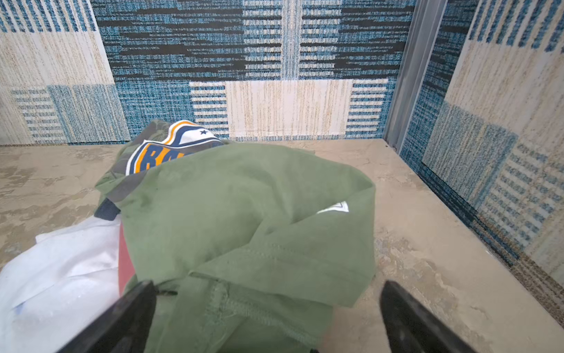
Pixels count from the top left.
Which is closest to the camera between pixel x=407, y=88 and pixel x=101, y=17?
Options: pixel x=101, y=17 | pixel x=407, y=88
pixel x=101, y=17
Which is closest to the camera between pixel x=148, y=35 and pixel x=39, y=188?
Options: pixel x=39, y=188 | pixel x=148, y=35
pixel x=39, y=188
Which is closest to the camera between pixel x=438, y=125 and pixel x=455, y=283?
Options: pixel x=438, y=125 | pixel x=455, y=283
pixel x=455, y=283
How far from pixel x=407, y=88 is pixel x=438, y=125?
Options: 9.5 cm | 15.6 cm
9.5 cm
